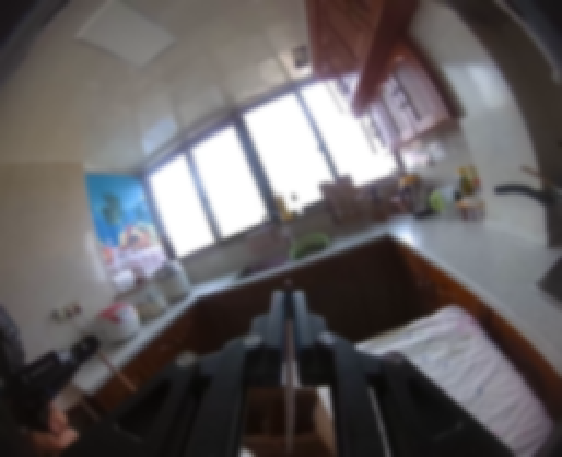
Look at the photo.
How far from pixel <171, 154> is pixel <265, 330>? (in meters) The segment joining pixel <265, 330> and pixel <171, 154> has a length of 2.63 m.
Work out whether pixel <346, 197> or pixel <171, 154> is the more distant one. Checking pixel <346, 197> against pixel <171, 154>, the farther from the camera turns out to be pixel <171, 154>.
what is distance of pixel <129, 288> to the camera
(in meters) The photo places pixel <129, 288> at a depth of 1.47 m.
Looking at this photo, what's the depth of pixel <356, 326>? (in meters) Pixel <356, 326> sits 1.38 m from the camera.
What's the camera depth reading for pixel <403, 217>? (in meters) Seen from the camera, pixel <403, 217> lies at a depth of 1.42 m.
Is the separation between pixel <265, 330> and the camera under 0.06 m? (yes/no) No
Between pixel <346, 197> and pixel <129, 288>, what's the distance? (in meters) The real-world distance between pixel <346, 197> and pixel <129, 288> is approximately 1.96 m.
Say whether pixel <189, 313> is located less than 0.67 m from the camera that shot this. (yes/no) No
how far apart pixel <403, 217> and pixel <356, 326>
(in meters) The straight-line distance between pixel <403, 217> and pixel <356, 326> is 0.86 m.
